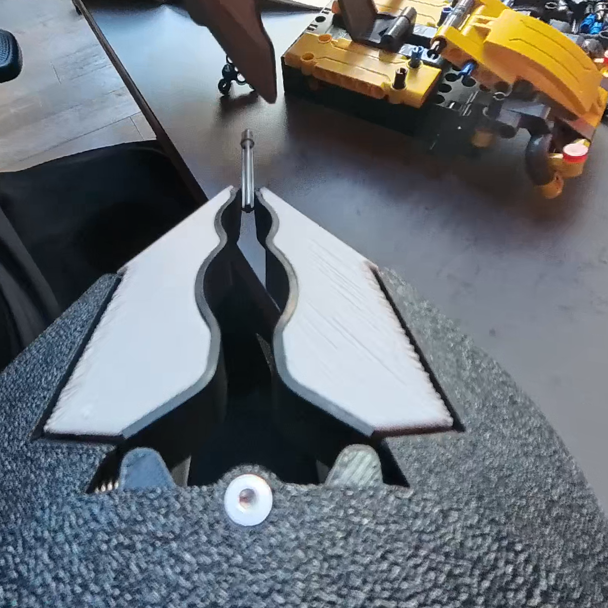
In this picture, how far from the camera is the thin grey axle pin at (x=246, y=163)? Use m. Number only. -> 0.150
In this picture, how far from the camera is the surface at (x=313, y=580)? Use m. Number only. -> 0.051
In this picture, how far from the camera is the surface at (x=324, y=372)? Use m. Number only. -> 0.077
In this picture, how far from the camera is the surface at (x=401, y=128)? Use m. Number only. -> 0.209
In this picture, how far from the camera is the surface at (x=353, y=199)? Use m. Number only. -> 0.193
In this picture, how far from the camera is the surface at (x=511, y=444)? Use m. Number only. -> 0.071
